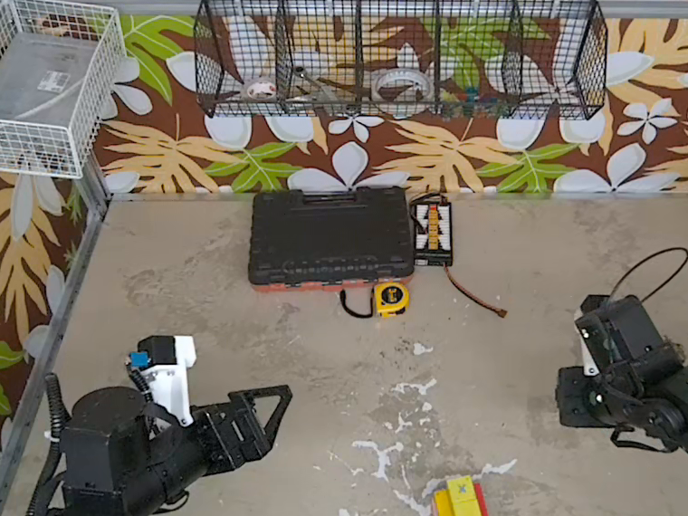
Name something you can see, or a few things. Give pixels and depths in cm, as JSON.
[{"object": "black wire basket", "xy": [493, 43], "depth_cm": 98.3}, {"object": "white wire basket", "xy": [33, 79], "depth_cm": 87.9}, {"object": "yellow tape measure", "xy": [392, 297], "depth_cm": 105.7}, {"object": "red cable piece", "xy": [464, 293], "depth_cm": 109.0}, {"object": "black tool case", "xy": [332, 236], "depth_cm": 113.3}, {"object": "black battery holder box", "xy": [433, 221], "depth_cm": 116.5}]
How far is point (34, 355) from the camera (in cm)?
105.6
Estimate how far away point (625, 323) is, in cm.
62.0
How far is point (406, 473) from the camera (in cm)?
90.3
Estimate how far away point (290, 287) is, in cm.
107.1
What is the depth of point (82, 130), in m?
0.833
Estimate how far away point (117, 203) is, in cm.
124.8
